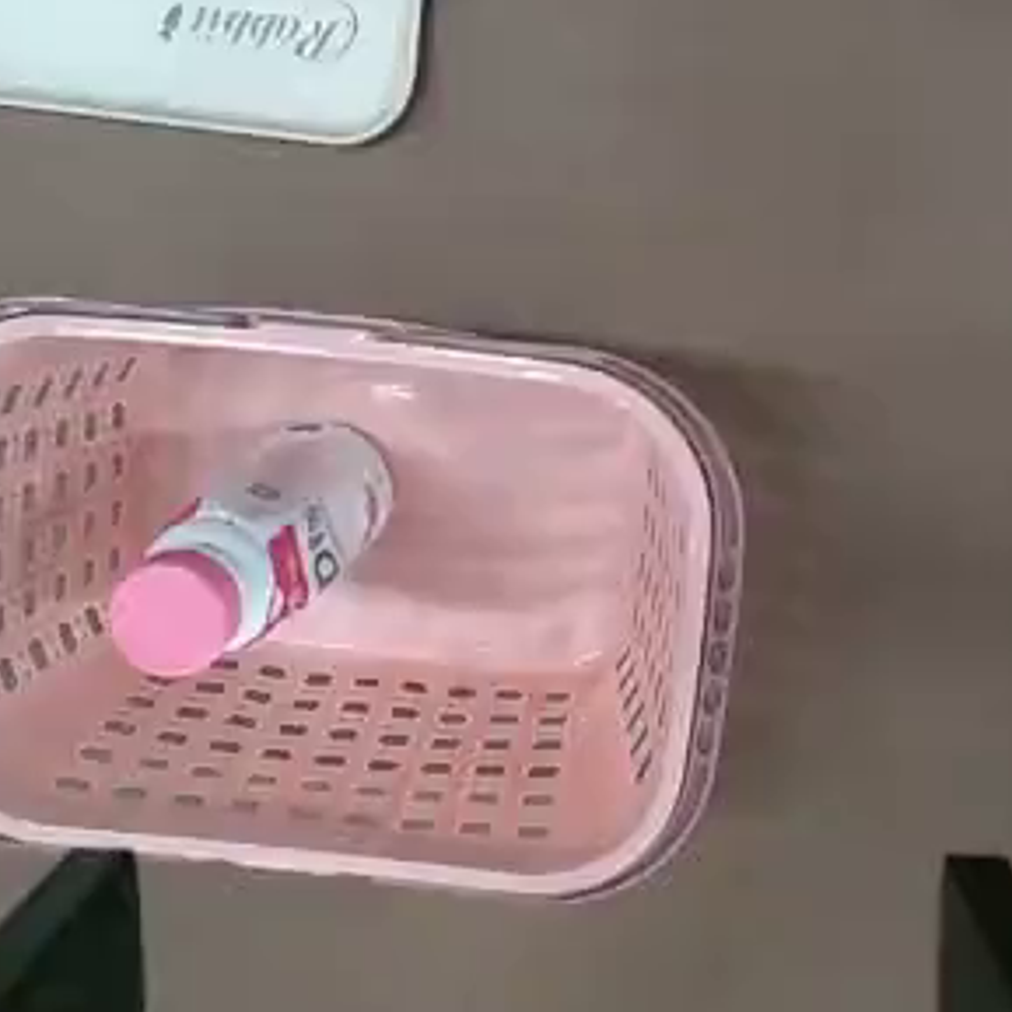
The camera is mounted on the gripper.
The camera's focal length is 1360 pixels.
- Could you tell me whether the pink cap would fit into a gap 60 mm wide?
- yep
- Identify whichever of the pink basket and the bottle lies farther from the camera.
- the pink basket
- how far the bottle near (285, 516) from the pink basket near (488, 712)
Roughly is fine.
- 161 mm
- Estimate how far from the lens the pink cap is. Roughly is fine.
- 432 mm
